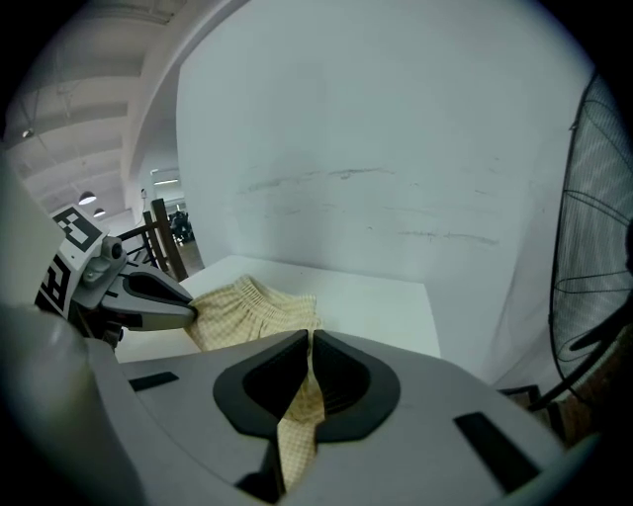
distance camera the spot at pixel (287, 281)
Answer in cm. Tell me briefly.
The spot at pixel (287, 281) appears at a camera distance of 40.6 cm.
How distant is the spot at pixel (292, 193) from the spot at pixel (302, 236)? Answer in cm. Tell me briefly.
Going straight from the spot at pixel (302, 236) to the spot at pixel (292, 193) covers 14.2 cm.
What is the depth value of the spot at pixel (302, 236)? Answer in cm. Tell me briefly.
The spot at pixel (302, 236) has a depth from the camera of 48.4 cm.
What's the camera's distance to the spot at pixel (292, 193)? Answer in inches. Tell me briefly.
Looking through the camera, the spot at pixel (292, 193) is about 17.2 in away.
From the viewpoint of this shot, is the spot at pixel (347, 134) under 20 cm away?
No
